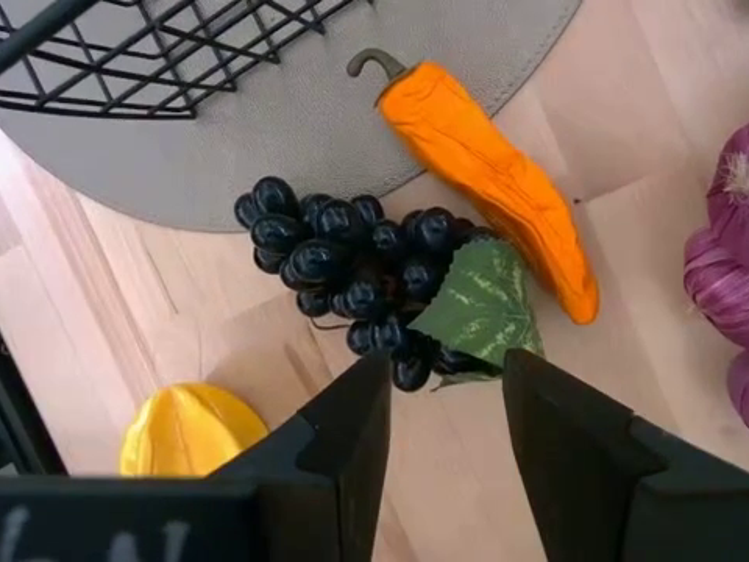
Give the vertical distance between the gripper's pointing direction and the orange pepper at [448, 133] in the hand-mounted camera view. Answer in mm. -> Up: 40mm.
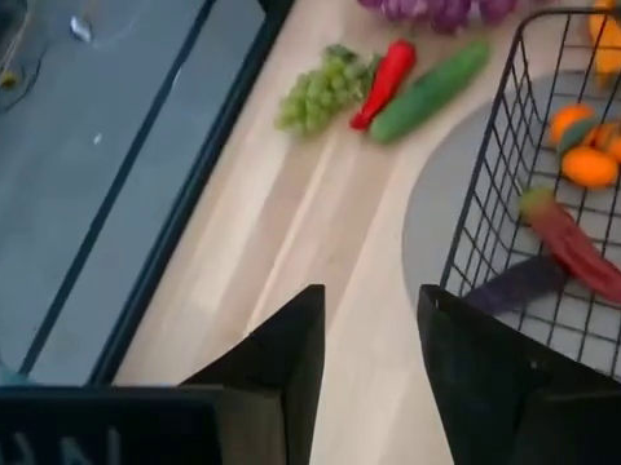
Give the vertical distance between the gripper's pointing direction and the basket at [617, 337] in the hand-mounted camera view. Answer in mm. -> Down: 154mm.
